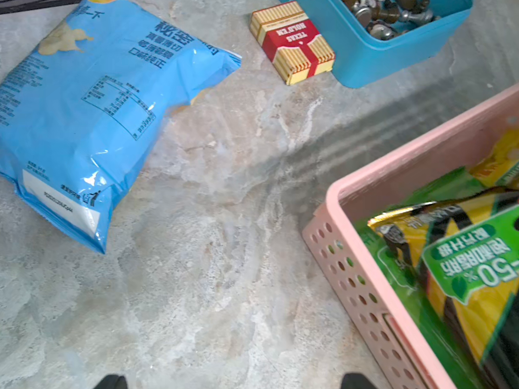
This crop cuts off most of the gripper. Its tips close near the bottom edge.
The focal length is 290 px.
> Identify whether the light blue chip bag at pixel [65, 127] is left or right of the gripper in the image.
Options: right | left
left
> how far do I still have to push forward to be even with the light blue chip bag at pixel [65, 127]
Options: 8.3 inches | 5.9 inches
5.9 inches
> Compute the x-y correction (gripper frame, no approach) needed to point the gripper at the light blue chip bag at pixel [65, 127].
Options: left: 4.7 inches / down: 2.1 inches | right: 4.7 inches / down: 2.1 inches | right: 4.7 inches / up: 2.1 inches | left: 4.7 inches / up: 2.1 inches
left: 4.7 inches / up: 2.1 inches
